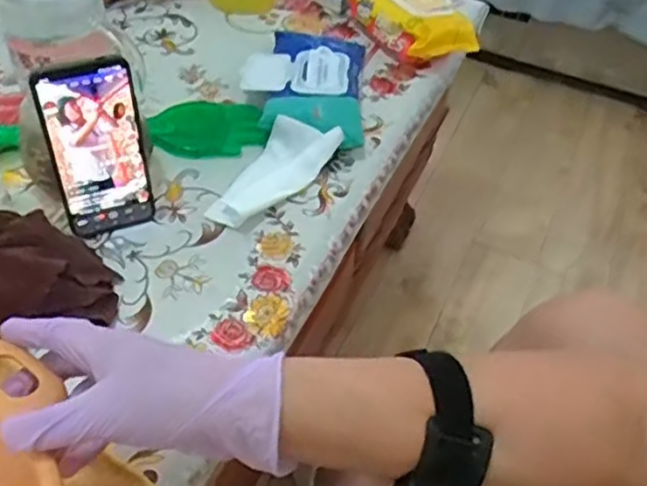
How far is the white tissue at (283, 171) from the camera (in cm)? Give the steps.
Edge pixels: (205, 216), (342, 130)
Real size across the view ≈ 15.8 cm
Size in the image = sqrt((342 - 205)^2 + (216 - 130)^2) = 162 px
Focal length ≈ 680 px
Distance = focal length * real size / size in the image = 680 * 15.8 / 162 = 66.3 cm
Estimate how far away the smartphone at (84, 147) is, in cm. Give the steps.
Edge pixels: (76, 62), (117, 229)
Real size across the view ≈ 14.3 cm
Size in the image = sqrt((117 - 76)^2 + (229 - 62)^2) = 172 px
Distance = focal length * real size / size in the image = 680 * 14.3 / 172 = 56.5 cm
